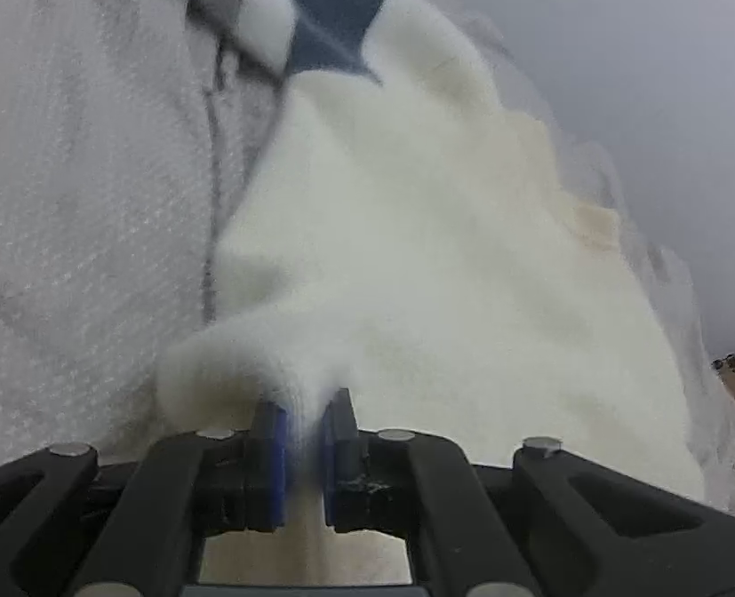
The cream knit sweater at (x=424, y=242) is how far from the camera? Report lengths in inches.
17.0 inches.
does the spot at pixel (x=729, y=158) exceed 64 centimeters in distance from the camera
Yep.
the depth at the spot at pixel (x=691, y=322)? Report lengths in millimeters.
873 millimeters.
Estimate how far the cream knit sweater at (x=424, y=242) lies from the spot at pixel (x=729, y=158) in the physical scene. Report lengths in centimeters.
102.1 centimeters.
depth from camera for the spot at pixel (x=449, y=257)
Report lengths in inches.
17.6 inches.
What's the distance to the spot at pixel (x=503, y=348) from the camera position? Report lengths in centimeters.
45.5 centimeters.
